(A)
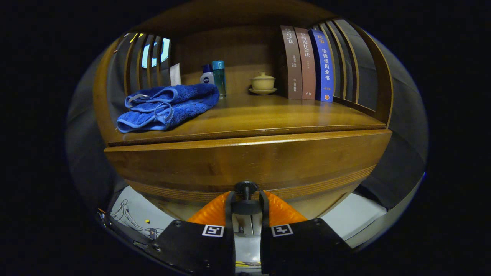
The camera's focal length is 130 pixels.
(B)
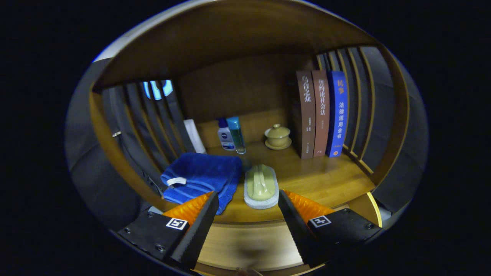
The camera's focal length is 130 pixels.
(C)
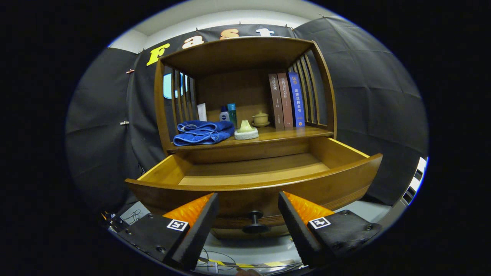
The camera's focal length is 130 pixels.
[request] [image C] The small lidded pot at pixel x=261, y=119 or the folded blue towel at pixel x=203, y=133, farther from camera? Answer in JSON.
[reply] {"answer": "small lidded pot"}
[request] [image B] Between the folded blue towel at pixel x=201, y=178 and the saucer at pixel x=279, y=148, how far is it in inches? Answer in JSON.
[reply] {"answer_in": 10.0}
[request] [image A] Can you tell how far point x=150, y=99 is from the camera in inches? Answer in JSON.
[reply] {"answer_in": 6.5}
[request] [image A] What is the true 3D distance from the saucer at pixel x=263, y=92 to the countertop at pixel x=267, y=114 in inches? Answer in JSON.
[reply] {"answer_in": 8.3}
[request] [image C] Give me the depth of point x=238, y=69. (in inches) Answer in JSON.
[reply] {"answer_in": 22.3}
